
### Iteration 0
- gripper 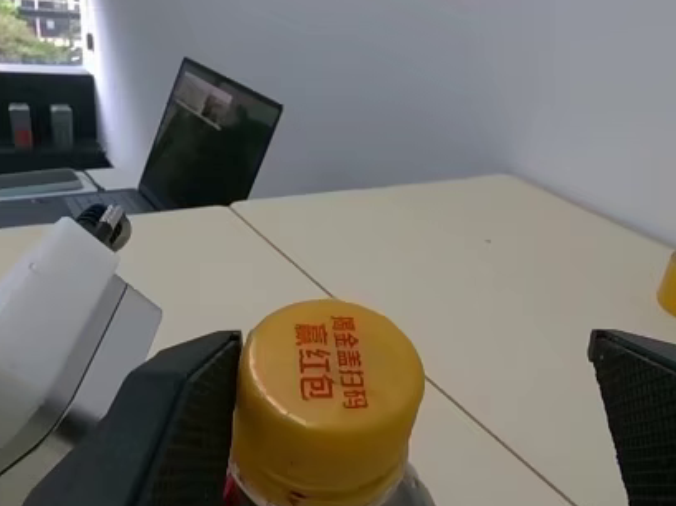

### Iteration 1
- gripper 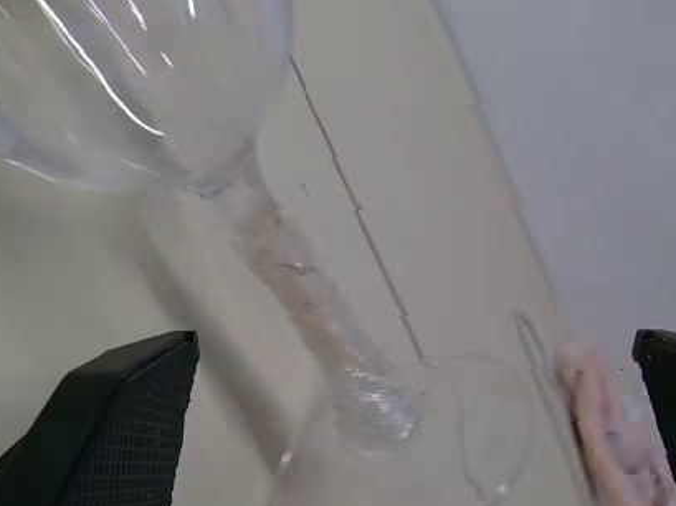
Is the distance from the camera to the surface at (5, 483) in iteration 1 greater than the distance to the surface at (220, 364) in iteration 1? nope
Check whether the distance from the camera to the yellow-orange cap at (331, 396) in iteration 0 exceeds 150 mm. nope
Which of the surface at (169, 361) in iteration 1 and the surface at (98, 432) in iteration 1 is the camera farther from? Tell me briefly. The surface at (169, 361) in iteration 1 is the more distant one.
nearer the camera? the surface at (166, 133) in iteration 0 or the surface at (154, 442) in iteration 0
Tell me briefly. The surface at (154, 442) in iteration 0 is in front.
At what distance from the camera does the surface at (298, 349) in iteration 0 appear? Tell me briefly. Somewhere near 92 mm.
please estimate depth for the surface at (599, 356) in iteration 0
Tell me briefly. Roughly 100 mm.
